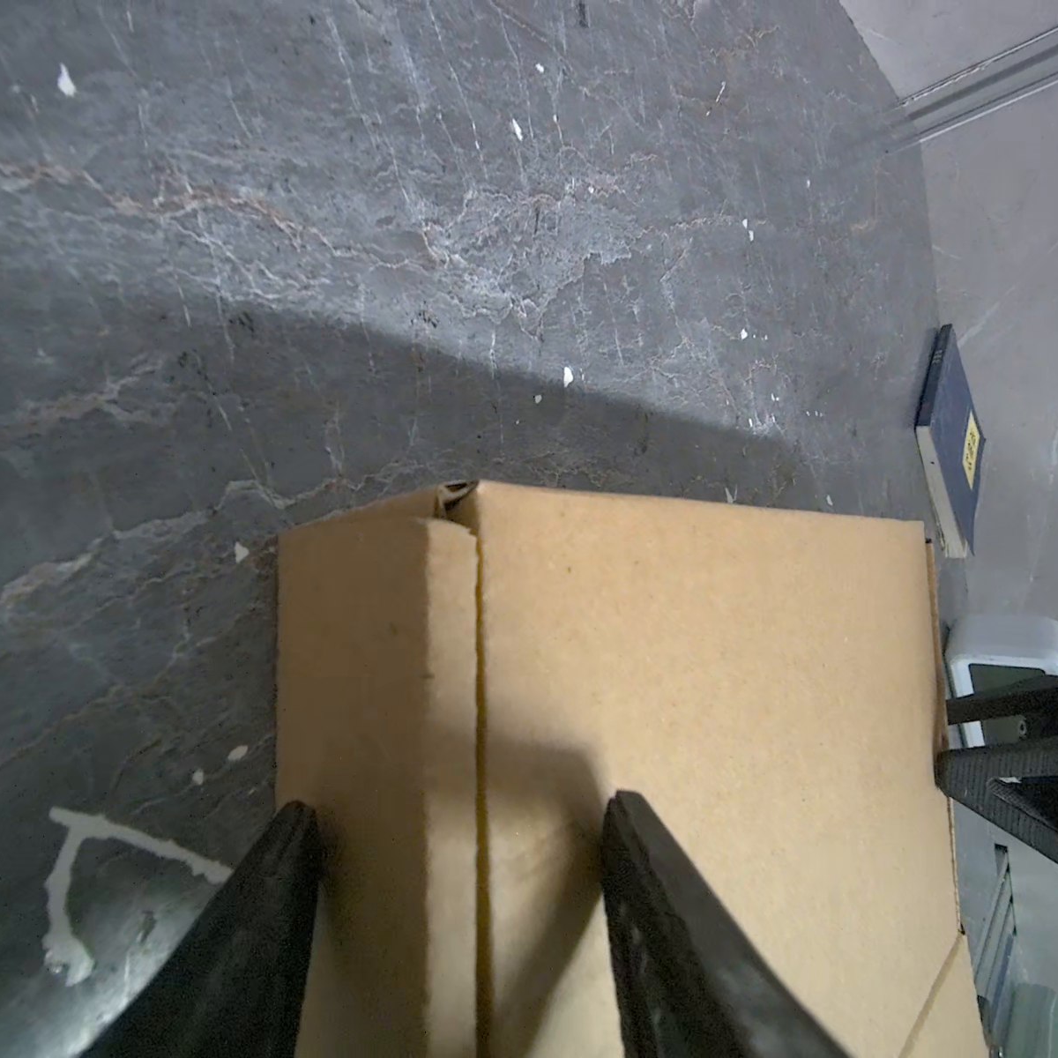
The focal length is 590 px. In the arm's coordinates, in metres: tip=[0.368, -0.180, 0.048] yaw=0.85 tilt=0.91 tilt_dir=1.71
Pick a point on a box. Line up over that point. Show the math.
Box: at (535, 651)
Going straight down, the gripper lands at: (456, 844)
Error right in the picture ≈ 0.004 m
Error up in the picture ≈ 0.029 m
Picture right, in the arm's axes = (cos(yaw), sin(yaw)) = (cos(0.85), sin(0.85)) = (0.660, 0.751)
Picture up, in the arm's axes = (-sin(yaw), cos(yaw)) = (-0.751, 0.660)
Move = error right * picture right + error up * picture up = 0.004 * (0.660, 0.751) + 0.029 * (-0.751, 0.660) = (-0.019, 0.022) m
New position = tip + move = (0.368, -0.180) + (-0.019, 0.022) = (0.349, -0.158) m
Length of the move = sqrt((-0.019)^2 + 0.022^2) = 0.029 m
Already lined up (within 0.02 m)? 0.029 >= 0.02, so no
